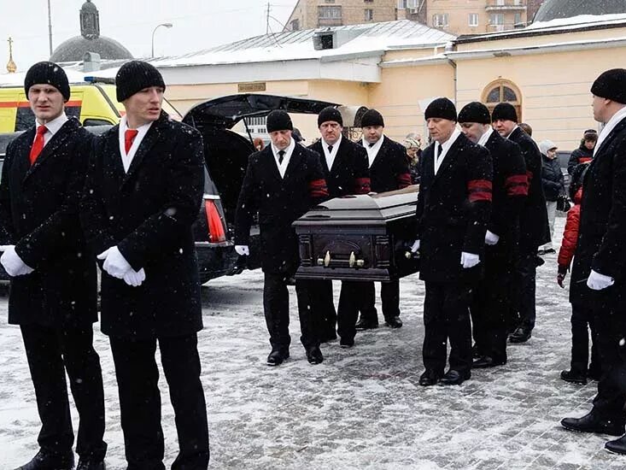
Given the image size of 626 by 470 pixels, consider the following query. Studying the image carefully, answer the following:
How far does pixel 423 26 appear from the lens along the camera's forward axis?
32.5 m

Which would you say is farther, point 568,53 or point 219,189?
point 568,53

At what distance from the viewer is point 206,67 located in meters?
28.0

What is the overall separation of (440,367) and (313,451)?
1506 mm

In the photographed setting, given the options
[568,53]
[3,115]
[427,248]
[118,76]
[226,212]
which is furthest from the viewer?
[568,53]

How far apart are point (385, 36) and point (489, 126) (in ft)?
83.0

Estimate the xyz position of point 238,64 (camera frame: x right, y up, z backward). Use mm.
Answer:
(-2343, 5373, -27768)

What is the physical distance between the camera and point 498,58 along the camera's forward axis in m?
25.5

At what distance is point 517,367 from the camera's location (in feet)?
19.8

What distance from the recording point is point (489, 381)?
569cm

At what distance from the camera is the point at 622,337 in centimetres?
443

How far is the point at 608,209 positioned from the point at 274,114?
2745mm

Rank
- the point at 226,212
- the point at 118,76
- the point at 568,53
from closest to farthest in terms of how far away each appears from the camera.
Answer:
the point at 118,76 < the point at 226,212 < the point at 568,53

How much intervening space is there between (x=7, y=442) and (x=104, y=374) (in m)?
1.40

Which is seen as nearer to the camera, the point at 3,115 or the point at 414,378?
the point at 414,378

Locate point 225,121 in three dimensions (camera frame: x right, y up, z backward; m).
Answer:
(-0.96, 1.25, -9.73)

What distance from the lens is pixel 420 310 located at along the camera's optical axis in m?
8.24

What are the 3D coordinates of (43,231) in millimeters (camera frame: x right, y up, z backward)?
(-1214, 17, -3968)

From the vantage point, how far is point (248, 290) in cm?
948

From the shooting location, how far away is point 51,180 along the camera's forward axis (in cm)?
406

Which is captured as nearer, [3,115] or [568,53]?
[3,115]

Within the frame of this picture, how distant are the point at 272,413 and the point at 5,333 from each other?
329 cm

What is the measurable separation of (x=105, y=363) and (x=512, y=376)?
2.87 meters
